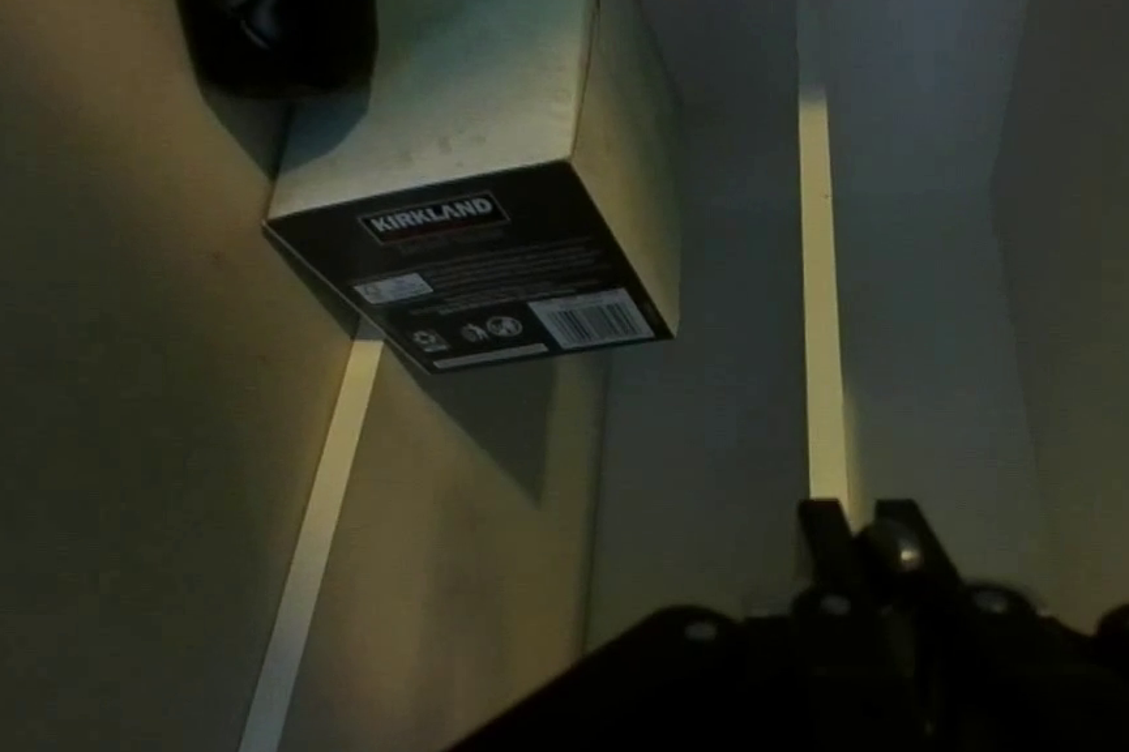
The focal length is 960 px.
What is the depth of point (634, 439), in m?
0.813
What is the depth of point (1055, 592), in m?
0.697
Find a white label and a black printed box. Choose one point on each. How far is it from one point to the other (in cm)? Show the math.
White label: pixel (594, 317), depth ≈ 37.2 cm
Black printed box: pixel (478, 193), depth ≈ 30.6 cm
Difference across the image ≈ 4.4 cm
Depth difference = 37.2 - 30.6 = 6.6 cm
Distance = √(difference across the image² + depth difference²) = √(4.4² + 6.6²) = 7.9 cm
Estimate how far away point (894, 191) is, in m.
0.911
